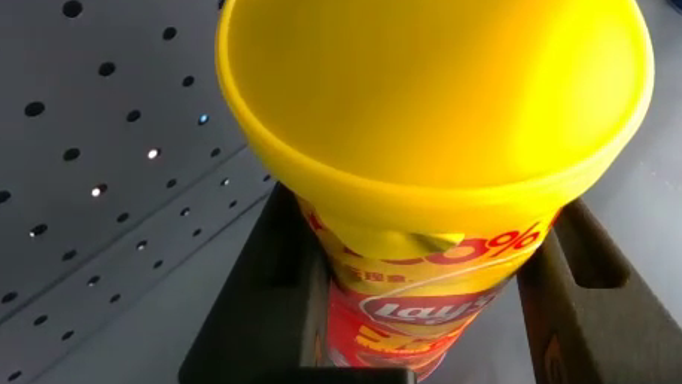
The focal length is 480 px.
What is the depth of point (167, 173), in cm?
23.0
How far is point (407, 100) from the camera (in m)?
0.062
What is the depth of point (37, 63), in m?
0.162
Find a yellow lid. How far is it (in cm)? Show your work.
Location: (435, 54)
Endpoints: (218, 58), (651, 58)
Apparent size = 651 - 218 = 433 px
Physical size ~ 5.9 cm
Distance = focal length * physical size / apparent size = 480 * 5.9 / 433 = 6.5 cm
